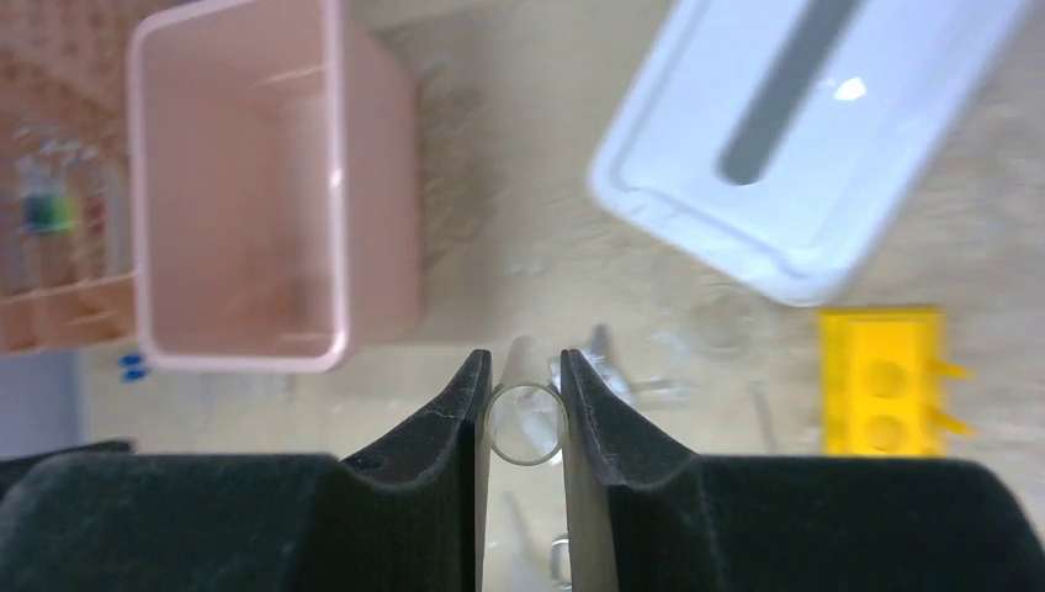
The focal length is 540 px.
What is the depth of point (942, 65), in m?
0.362
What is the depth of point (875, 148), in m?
0.376
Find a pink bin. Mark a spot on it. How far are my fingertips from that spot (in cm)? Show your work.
Where the fingertips would meet: at (526, 359), depth ≈ 15.0 cm
Pink bin: at (274, 105), depth ≈ 53.8 cm
Ahead = object depth - fingertip depth = 53.8 - 15.0 = 38.8 cm
Right of the fingertips ≈ -26.0 cm
Down from the fingertips ≈ -21.7 cm
Distance = √(ahead² + right² + down²) = √(38.8² + (-26.0)² + (-21.7)²) = 51.5 cm
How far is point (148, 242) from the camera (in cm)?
44.0
